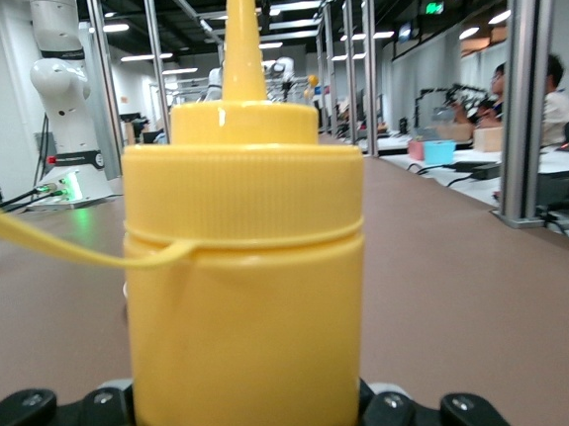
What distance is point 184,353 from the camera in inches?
3.07

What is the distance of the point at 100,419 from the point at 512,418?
0.753 feet

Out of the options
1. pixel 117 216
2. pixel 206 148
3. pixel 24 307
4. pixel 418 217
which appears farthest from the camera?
pixel 117 216

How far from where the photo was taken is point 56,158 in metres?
1.078

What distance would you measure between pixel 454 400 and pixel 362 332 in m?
0.231

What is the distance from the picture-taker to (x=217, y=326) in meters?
0.075

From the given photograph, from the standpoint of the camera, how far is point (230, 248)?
73 mm

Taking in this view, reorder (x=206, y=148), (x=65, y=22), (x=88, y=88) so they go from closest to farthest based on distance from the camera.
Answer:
1. (x=206, y=148)
2. (x=65, y=22)
3. (x=88, y=88)

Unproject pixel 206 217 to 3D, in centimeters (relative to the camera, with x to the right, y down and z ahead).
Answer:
(-1.5, 0.1, 7.2)

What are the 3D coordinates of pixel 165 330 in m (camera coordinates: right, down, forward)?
(-0.025, 0.024, 0.079)

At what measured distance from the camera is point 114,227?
782mm

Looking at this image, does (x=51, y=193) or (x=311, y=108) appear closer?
(x=311, y=108)

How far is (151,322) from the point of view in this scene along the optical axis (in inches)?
3.19

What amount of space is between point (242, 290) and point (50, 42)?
4.003 feet

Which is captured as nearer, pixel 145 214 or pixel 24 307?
pixel 145 214

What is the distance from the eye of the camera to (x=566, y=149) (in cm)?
142.4

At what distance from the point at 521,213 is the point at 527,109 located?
6.18 inches

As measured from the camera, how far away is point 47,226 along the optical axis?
2.776 feet

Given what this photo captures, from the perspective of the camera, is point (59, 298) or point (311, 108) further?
point (59, 298)

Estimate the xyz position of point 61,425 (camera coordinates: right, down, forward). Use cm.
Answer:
(-5.8, 5.6, 9.9)

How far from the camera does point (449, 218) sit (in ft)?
2.125

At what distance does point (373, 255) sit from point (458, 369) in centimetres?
24.5

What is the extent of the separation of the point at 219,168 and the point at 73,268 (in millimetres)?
568
